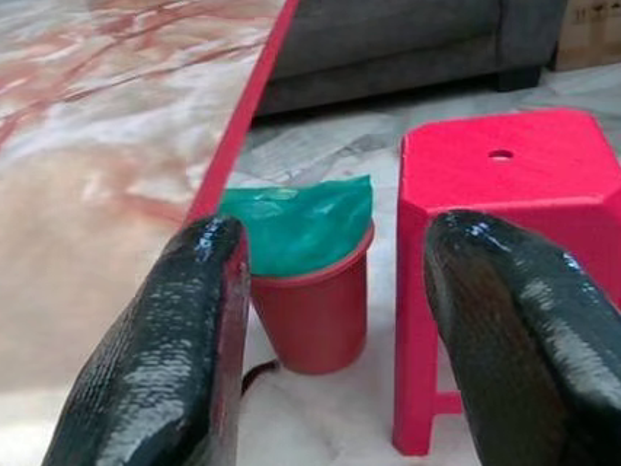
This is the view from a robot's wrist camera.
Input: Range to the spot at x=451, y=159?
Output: Looks like 31 inches.
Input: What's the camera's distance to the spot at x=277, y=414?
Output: I'd say 38 inches.
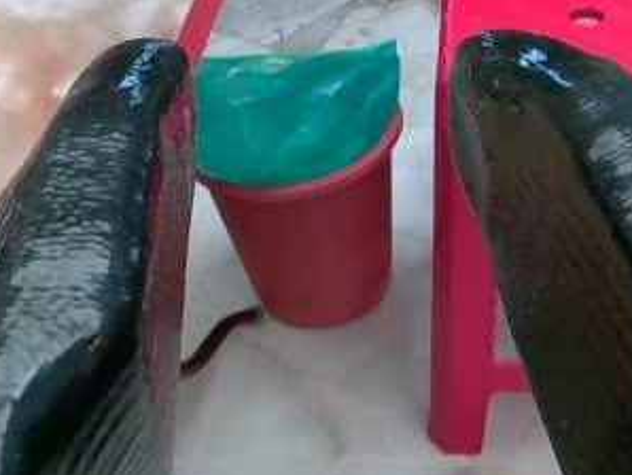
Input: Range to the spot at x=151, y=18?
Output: Looks like 11 inches.
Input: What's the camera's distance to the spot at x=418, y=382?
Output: I'd say 39 inches.
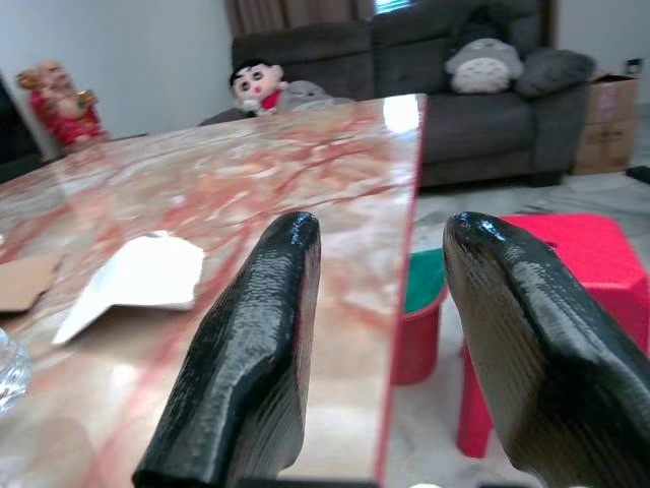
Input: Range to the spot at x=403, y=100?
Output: Looks like 30 inches.
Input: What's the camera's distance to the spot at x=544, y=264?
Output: I'd say 3 inches.
